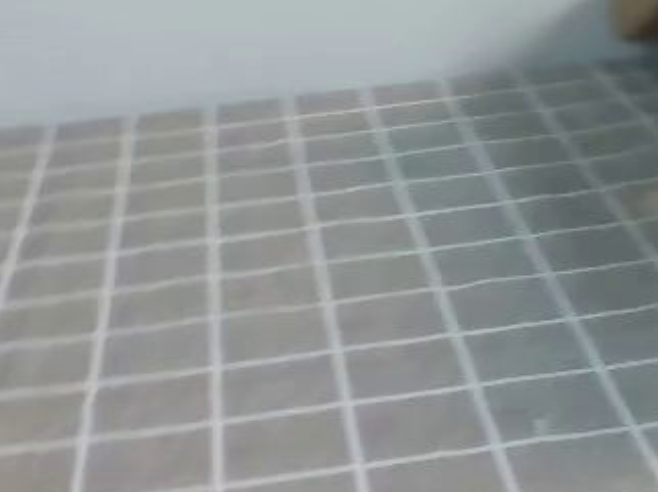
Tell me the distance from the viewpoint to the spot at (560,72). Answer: 0.760 m
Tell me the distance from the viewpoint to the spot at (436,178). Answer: 0.634 m
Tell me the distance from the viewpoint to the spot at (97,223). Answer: 0.627 m
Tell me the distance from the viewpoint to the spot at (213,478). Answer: 0.427 m
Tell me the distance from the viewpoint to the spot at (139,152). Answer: 0.707 m
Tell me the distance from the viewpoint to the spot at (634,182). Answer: 0.604 m
